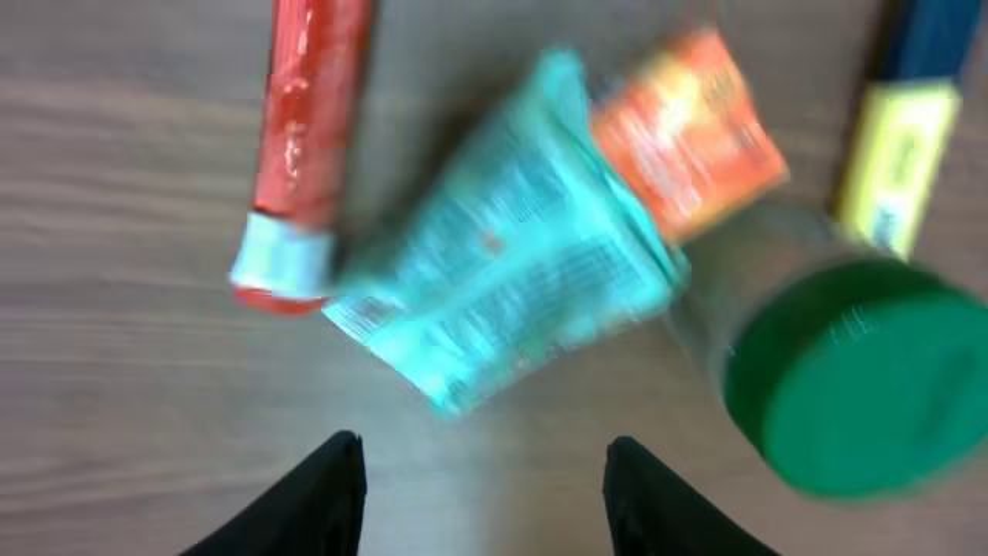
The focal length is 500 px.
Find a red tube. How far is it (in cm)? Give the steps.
Position in the image: (280, 275)
Edges: (260, 146), (342, 159)
Size in the image = sqrt((342 - 260)^2 + (159 - 146)^2) = 83 px
True size ≈ 2.5 cm
Distance from the camera = focal length * true size / size in the image = 500 * 2.5 / 83 = 15.1 cm
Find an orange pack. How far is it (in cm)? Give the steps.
Position in the image: (687, 147)
Edges: (644, 67), (732, 210)
Size in the image = sqrt((732 - 644)^2 + (210 - 67)^2) = 168 px
True size ≈ 5.2 cm
Distance from the camera = focal length * true size / size in the image = 500 * 5.2 / 168 = 15.5 cm
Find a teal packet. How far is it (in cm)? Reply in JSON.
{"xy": [527, 263], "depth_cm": 14.9}
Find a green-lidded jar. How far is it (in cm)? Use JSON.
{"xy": [831, 334], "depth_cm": 12.5}
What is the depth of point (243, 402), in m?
0.217
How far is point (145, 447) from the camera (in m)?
0.223
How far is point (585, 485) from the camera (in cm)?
25.5
